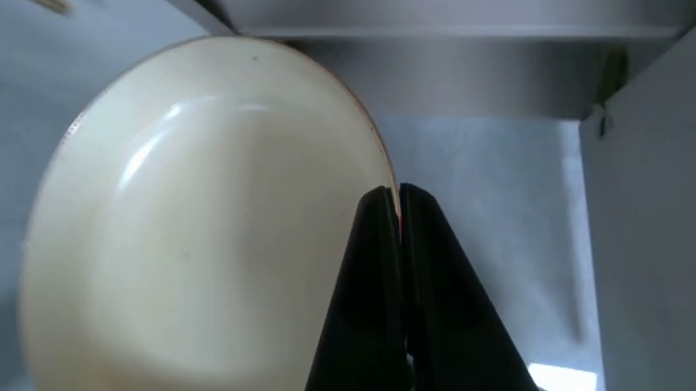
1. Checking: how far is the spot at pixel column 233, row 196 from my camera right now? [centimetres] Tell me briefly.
Somewhere near 16.8 cm.
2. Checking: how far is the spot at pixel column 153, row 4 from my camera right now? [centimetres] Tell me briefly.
Somewhere near 34.3 cm.
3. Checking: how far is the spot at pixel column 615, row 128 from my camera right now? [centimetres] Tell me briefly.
Somewhere near 39.1 cm.
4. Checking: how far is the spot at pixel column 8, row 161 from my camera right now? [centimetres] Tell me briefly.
Somewhere near 66.1 cm.
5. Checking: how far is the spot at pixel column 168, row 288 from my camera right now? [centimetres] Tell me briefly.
Somewhere near 16.5 cm.
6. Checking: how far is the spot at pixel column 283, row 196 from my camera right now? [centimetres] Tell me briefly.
Somewhere near 16.2 cm.
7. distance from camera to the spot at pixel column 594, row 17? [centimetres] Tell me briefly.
33.0 cm, roughly.
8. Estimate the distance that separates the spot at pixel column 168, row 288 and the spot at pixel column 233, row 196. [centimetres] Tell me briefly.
About 4.3 cm.
